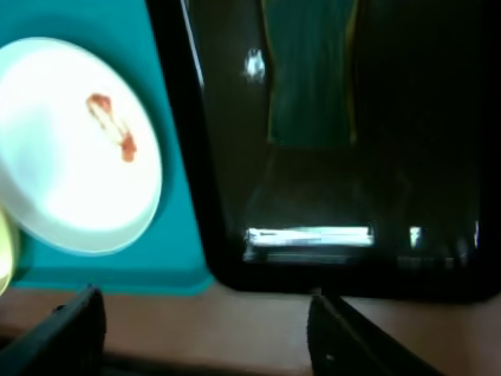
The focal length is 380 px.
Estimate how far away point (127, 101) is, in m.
0.300
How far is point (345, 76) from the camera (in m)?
0.238
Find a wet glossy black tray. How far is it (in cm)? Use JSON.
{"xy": [377, 216], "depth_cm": 26.5}
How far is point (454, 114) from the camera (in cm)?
22.6
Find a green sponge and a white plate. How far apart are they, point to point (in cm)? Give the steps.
Green sponge: at (308, 7), depth ~ 23.2 cm
White plate: at (80, 195), depth ~ 35.1 cm
Offset in the image plane ~ 21.5 cm
Depth offset = 35.1 - 23.2 = 11.9 cm
Distance = sqrt(offset in the image plane**2 + depth offset**2) = sqrt(21.5**2 + 11.9**2) = 24.6 cm
